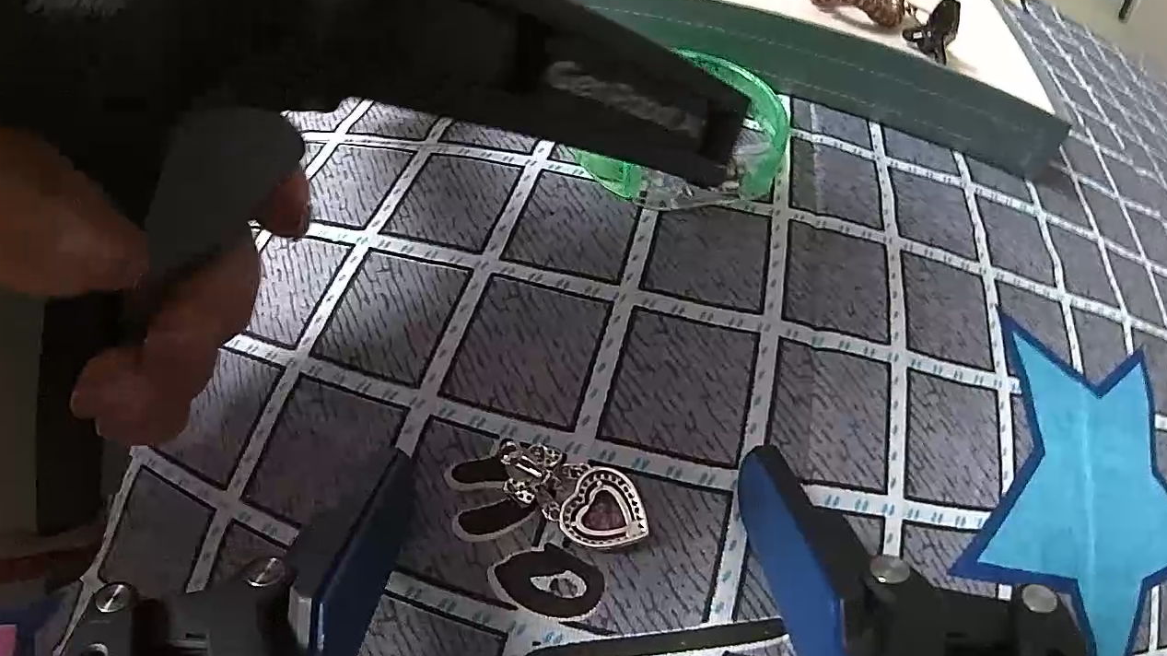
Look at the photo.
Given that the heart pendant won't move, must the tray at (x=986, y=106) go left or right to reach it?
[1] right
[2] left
2

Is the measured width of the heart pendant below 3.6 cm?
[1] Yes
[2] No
1

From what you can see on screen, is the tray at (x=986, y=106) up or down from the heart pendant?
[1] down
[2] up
2

